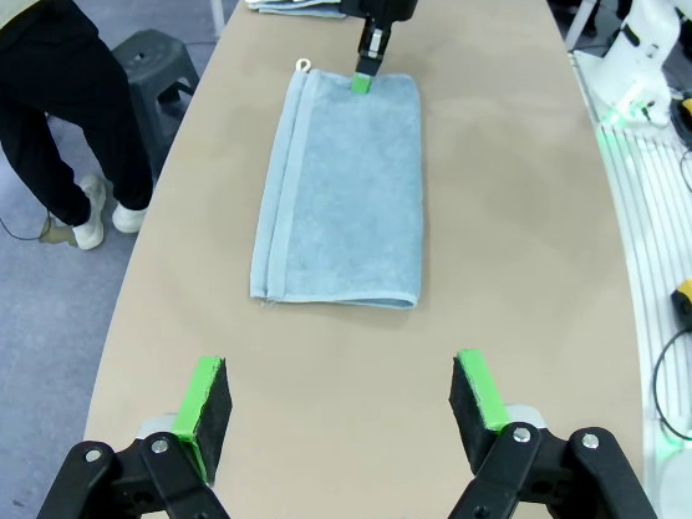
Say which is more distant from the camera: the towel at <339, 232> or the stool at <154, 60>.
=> The stool, it's more distant.
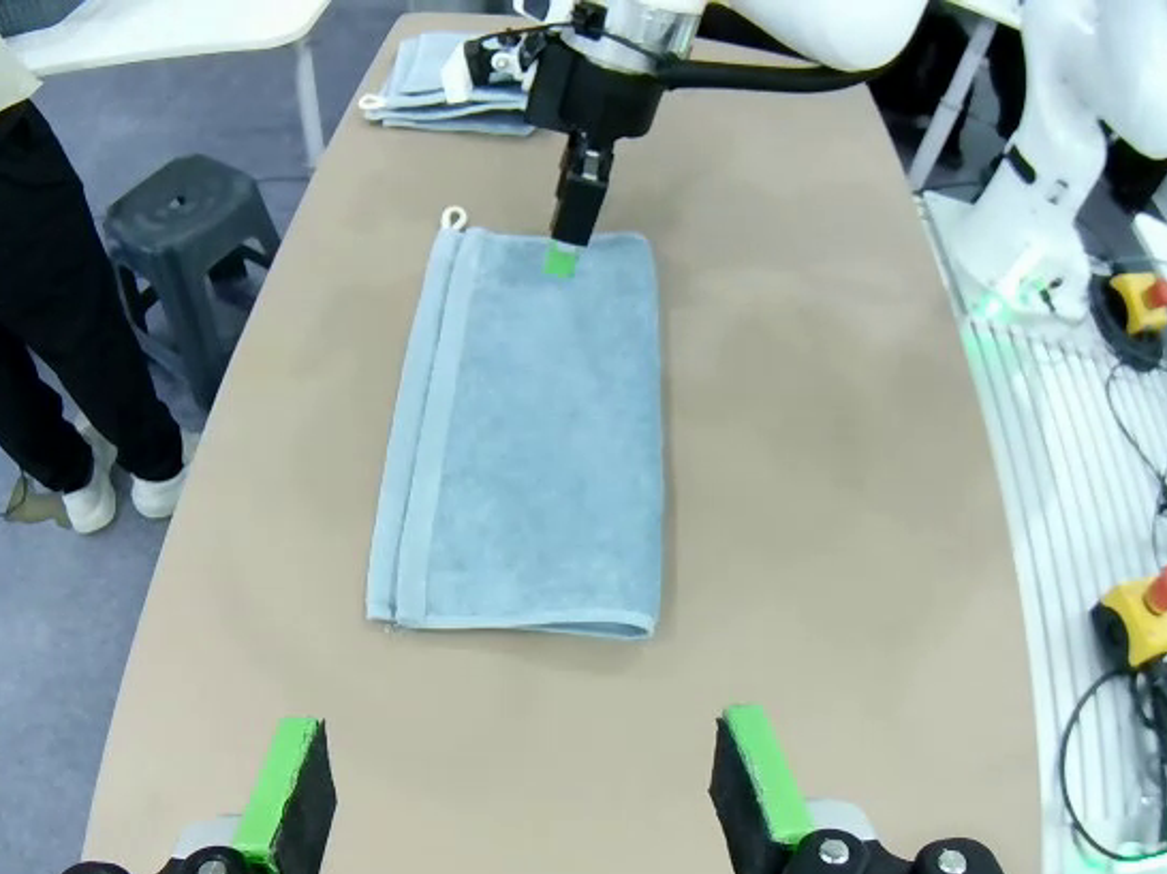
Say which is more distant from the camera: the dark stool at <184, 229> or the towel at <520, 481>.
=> The dark stool, it's more distant.
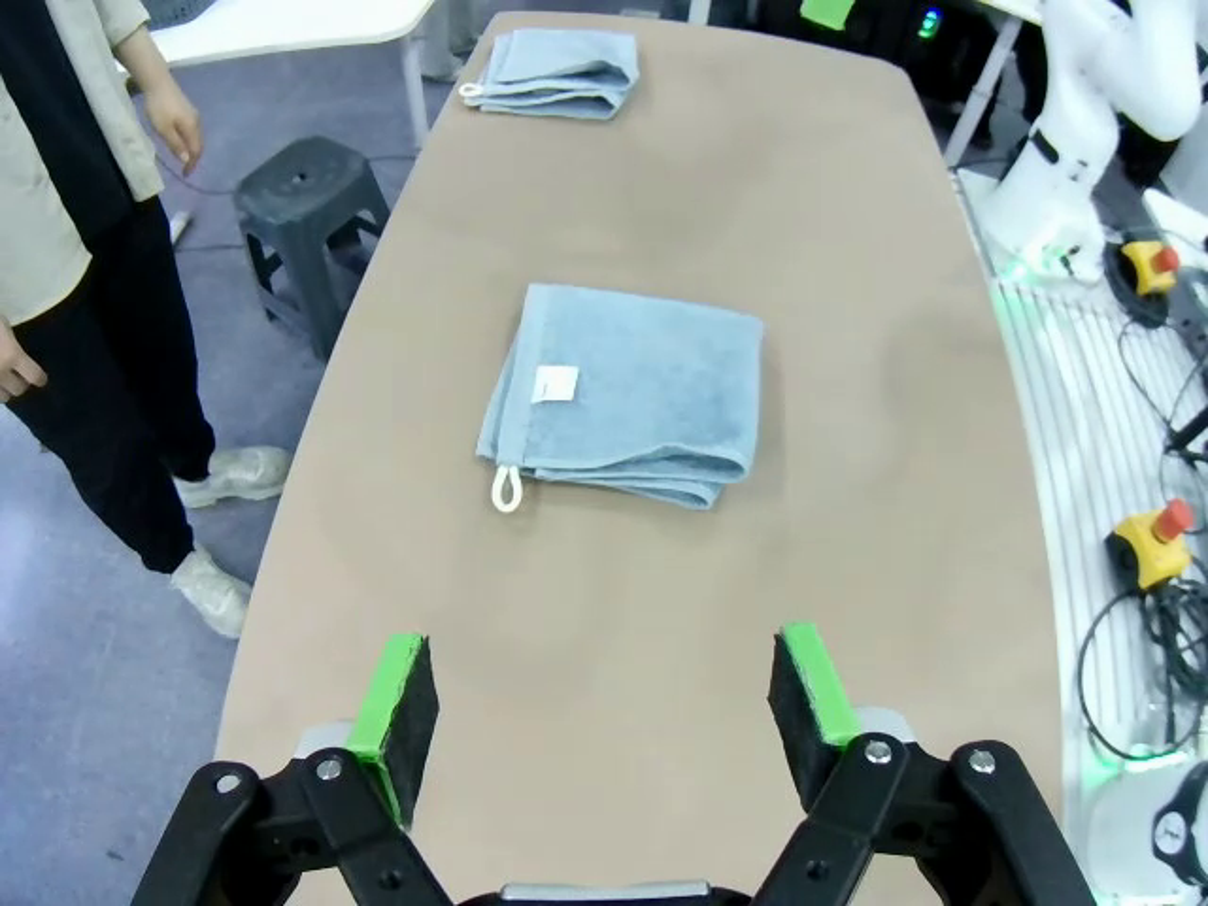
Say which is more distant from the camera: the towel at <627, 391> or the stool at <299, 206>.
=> The stool, it's more distant.
